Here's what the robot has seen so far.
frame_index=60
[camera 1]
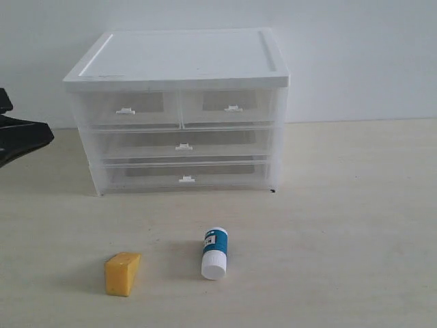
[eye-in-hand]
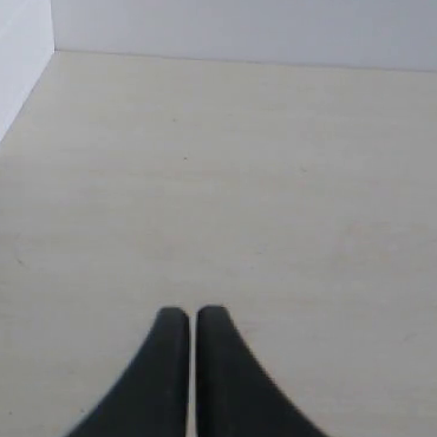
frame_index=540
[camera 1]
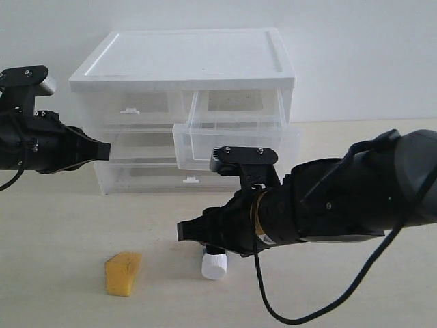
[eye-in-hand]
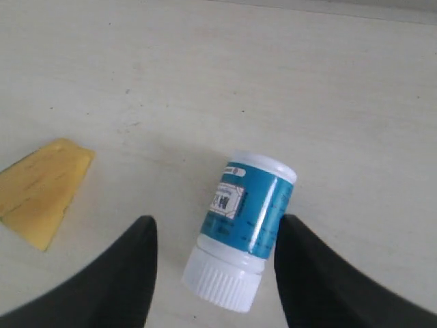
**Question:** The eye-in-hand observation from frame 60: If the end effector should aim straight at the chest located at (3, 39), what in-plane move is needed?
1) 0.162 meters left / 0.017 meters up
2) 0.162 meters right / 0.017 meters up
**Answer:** 1)

